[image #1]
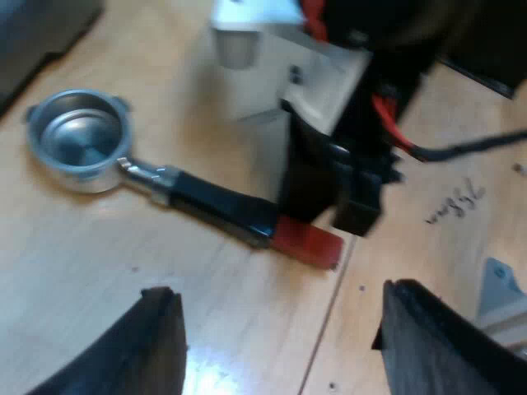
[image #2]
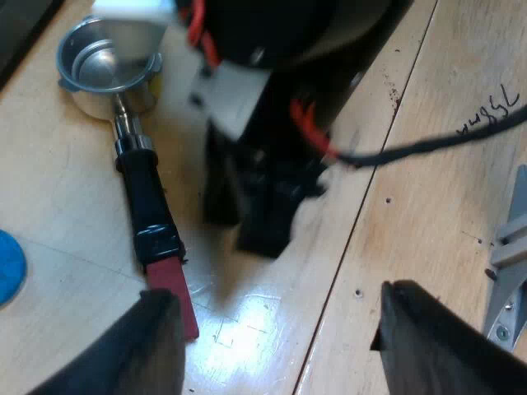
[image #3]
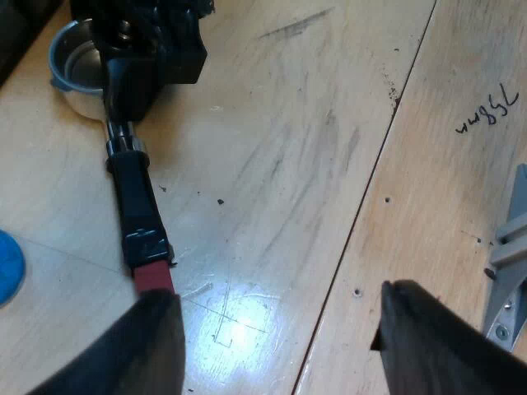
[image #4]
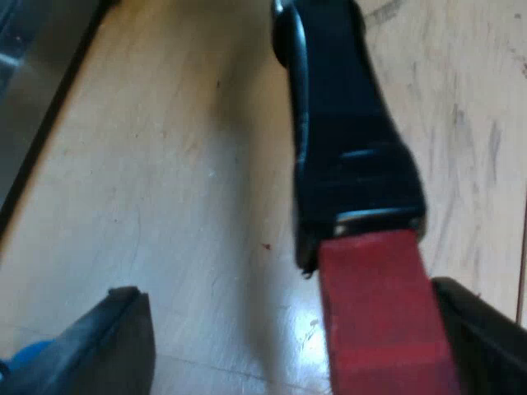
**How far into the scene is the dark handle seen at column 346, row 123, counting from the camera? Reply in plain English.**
The dark handle seen at column 346, row 123 sits about 10.7 centimetres away.

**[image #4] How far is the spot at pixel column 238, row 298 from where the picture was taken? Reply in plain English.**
Around 23.5 centimetres.

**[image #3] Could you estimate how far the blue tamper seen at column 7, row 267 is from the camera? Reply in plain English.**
Roughly 27.8 centimetres.

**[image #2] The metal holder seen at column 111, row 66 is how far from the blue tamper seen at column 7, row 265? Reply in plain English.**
I'd say 14.2 centimetres.

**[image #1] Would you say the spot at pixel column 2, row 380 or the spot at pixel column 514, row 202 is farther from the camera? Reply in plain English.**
I think the spot at pixel column 514, row 202.

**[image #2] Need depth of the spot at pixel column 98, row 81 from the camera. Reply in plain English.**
I'd say 32.4 centimetres.

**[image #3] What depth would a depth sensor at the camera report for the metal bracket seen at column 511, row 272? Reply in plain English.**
33.0 centimetres.

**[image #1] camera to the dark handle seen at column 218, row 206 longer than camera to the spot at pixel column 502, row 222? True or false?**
False

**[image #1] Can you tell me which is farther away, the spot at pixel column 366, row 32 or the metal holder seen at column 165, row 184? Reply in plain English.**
The metal holder seen at column 165, row 184.

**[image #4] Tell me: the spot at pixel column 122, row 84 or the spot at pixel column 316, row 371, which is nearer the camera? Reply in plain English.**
The spot at pixel column 316, row 371, I think.

